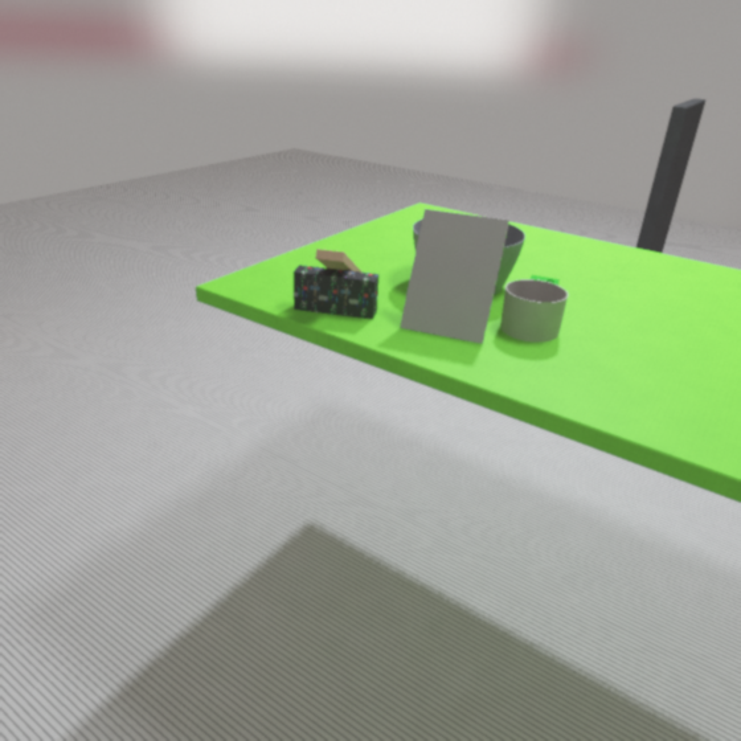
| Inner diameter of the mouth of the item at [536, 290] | 9.4 cm |
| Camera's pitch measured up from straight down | 60° |
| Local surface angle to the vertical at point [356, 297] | 0° |
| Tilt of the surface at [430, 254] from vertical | 29° |
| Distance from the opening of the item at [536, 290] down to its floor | 6.4 cm |
